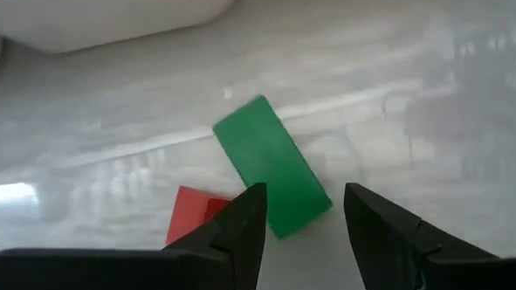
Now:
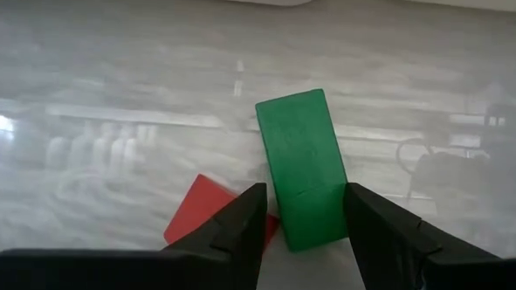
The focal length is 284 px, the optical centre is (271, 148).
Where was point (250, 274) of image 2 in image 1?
on the gripper
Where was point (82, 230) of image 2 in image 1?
hidden
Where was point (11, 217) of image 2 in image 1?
hidden
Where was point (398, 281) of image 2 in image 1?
on the gripper
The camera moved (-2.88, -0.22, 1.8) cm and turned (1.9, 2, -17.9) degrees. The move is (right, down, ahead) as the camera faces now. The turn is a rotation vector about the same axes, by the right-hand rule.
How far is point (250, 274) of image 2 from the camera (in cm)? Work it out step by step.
Match in image 1: it moves with the camera, so can't triangulate
Depth by eye ~ 7.8 cm
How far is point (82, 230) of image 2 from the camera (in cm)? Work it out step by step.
Match in image 1: hidden, so can't triangulate
Depth by eye ~ 12.0 cm
